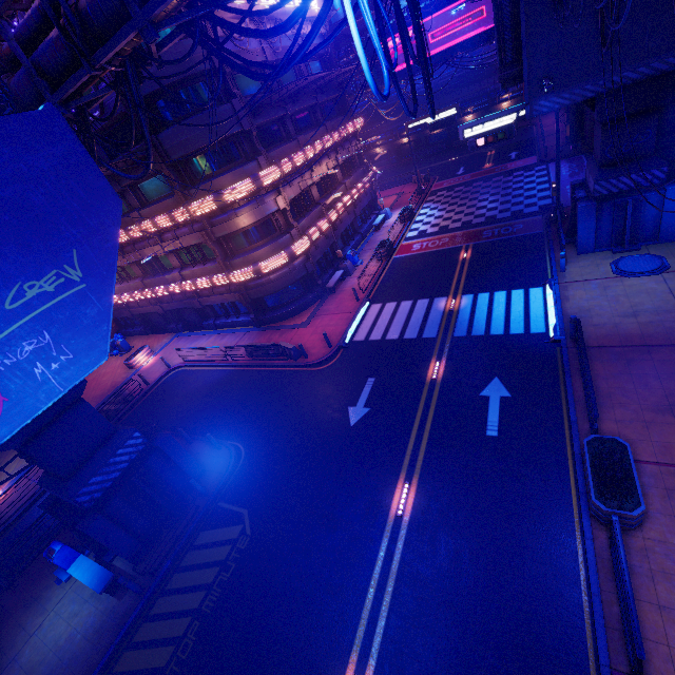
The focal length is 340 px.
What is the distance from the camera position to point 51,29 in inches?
412

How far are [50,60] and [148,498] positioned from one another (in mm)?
14978

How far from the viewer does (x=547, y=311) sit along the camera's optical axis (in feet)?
52.1

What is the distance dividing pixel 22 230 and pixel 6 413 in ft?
14.9

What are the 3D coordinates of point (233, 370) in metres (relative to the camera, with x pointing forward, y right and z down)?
(22.14, -6.82, 2.18)

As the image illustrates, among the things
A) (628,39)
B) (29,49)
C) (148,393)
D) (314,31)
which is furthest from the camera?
(148,393)

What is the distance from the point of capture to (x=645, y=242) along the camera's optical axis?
55.6 ft

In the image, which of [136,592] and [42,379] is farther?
[136,592]

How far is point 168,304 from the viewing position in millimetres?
28609

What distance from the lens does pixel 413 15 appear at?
6430 millimetres

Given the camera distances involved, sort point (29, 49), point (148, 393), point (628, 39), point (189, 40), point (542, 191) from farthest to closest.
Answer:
point (542, 191) → point (148, 393) → point (189, 40) → point (628, 39) → point (29, 49)

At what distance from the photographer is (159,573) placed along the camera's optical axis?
12.2 m

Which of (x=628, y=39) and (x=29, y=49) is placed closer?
(x=29, y=49)

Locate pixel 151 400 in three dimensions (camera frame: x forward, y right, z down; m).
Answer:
(22.95, -12.66, 4.27)

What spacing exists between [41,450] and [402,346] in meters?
15.1

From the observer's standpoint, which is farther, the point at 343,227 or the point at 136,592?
the point at 343,227

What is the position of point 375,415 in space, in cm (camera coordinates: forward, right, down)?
(1470, 168, 338)

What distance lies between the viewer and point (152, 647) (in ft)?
34.3

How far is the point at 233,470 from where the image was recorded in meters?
15.1

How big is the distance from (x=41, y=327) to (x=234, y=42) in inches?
740

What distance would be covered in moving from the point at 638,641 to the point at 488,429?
6449mm

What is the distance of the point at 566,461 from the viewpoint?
34.2 ft

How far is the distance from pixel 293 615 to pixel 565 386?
11.8 metres
